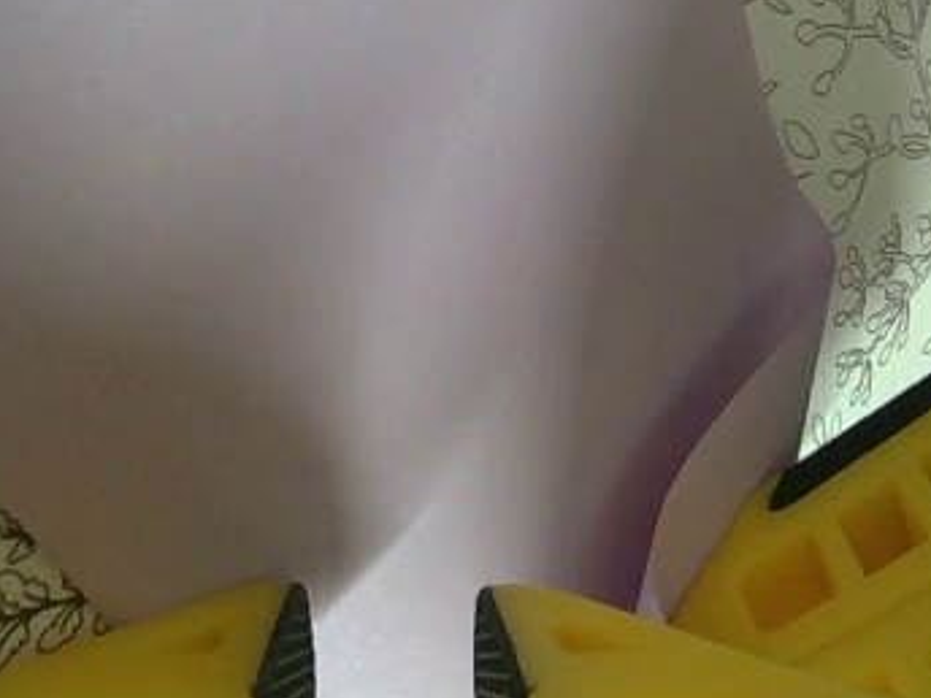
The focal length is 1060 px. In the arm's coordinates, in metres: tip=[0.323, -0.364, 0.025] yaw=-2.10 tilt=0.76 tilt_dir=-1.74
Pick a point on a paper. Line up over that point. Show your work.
Paper: at (193, 6)
Going straight down, the gripper lands at: (341, 598)
Error right in the picture ≈ -0.014 m
Error up in the picture ≈ 0.054 m
Picture right, in the arm's axes = (cos(yaw), sin(yaw)) = (cos(-2.10), sin(-2.10)) = (-0.505, -0.863)
Picture up, in the arm's axes = (-sin(yaw), cos(yaw)) = (0.863, -0.505)
Move = error right * picture right + error up * picture up = -0.014 * (-0.505, -0.863) + 0.054 * (0.863, -0.505) = (0.054, -0.015) m
Target = tip + move = (0.323, -0.364) + (0.054, -0.015) = (0.377, -0.379) m
Distance to move = sqrt(0.054^2 + (-0.015)^2) = 0.056 m
Lined up before moving (within 0.02 m)? 0.056 >= 0.02, so no
